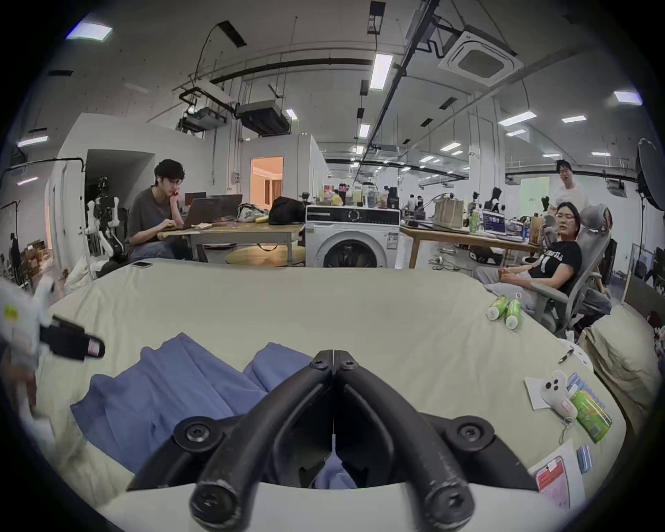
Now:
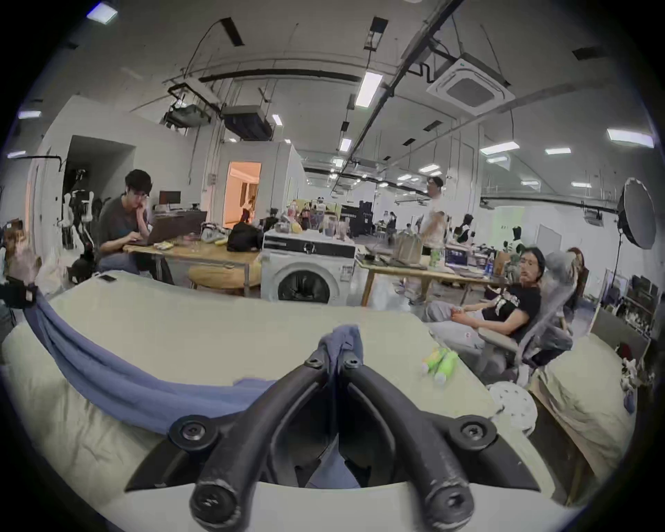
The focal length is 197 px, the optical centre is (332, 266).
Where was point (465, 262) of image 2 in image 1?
[503, 228]
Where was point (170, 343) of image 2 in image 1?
[218, 309]
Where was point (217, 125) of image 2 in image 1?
[233, 124]
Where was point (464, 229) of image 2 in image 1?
[494, 203]
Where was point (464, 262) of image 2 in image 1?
[502, 229]
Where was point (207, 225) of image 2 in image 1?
[245, 205]
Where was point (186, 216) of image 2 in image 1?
[222, 199]
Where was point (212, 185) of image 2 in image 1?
[236, 183]
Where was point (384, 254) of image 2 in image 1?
[425, 223]
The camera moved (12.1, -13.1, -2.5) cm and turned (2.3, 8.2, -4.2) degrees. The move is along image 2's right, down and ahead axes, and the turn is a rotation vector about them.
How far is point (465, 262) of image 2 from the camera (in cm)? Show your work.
Match in image 1: (503, 228)
Lens distortion: too large to triangulate
Depth ~ 154.9 cm
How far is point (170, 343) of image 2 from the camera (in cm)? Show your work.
Match in image 1: (218, 309)
Lens distortion: too large to triangulate
Depth ~ 44.8 cm
